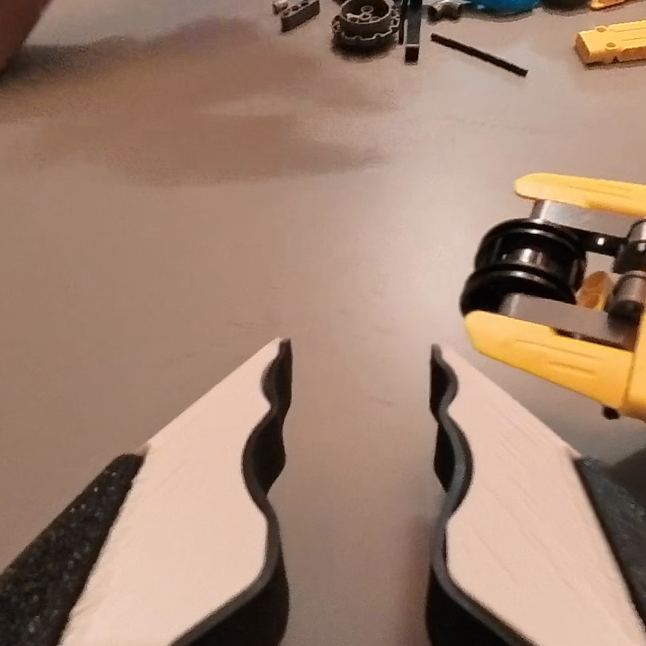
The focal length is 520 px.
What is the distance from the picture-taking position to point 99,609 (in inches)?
2.58

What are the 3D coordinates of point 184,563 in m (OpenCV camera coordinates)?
(-0.019, 0.034, 0.071)

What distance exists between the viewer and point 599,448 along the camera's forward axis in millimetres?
171

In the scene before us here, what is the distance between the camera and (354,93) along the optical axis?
314 millimetres

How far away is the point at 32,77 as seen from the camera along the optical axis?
35.8 cm

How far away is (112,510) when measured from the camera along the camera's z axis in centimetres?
8.2

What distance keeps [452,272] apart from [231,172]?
12.7 cm

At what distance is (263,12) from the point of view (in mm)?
377

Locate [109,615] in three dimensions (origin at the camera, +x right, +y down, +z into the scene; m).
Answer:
(-0.027, 0.038, 0.065)

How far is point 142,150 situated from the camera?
0.302 metres

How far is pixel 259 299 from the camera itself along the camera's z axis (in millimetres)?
231

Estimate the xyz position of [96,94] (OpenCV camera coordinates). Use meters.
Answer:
(-0.128, -0.127, 0.339)

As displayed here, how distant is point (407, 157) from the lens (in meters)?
0.276
